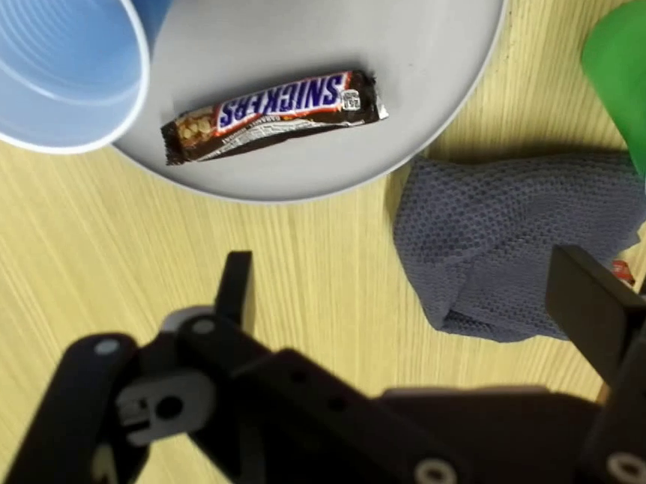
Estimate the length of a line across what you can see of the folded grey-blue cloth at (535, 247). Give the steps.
Physical span ~ 17.6 cm
Endpoints: (397, 253), (636, 243)
Span in the image = sqrt((636 - 397)**2 + (253 - 243)**2) = 239 px
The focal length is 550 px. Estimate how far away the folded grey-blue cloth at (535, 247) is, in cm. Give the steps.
Distance from the camera = focal length * physical span / span in the image = 550 * 17.6 / 239 = 40.5 cm
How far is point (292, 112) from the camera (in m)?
0.32
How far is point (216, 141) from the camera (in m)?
0.33
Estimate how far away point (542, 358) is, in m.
0.51
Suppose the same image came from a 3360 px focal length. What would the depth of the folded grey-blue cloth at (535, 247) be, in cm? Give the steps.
Distance from the camera = focal length * physical span / span in the image = 3360 * 17.6 / 239 = 247.4 cm
